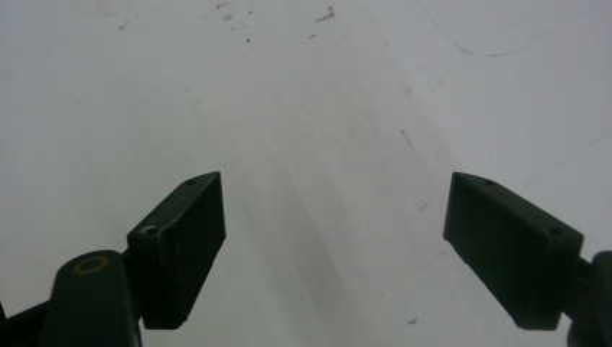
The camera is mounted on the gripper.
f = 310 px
distance camera to point <85, 217>:
0.174 meters
viewer distance to point <494, 153>:
0.183 meters
est. distance point <20, 83> to point <85, 217>:
0.098 meters
3D dist point <318, 284> to point <358, 96>:
0.112 meters
point <494, 153> → point <308, 284> length:
0.131 meters
point <110, 229> observed depth:
0.173 meters
